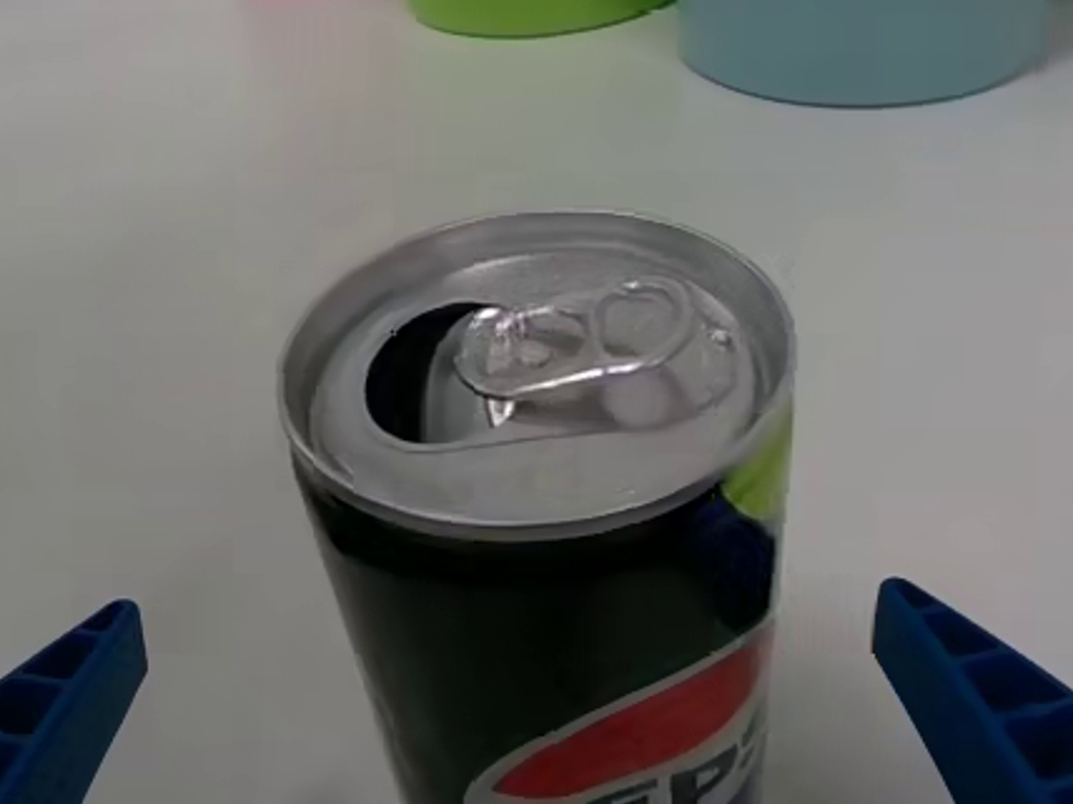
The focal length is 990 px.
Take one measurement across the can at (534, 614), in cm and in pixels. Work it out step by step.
Physical size ~ 4.6 cm
Opposite edges: (342, 614), (773, 614)
Size in pixels = 773 - 342 = 431 px
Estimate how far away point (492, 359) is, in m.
0.10
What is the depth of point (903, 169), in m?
0.33
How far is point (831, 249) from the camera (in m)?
0.29
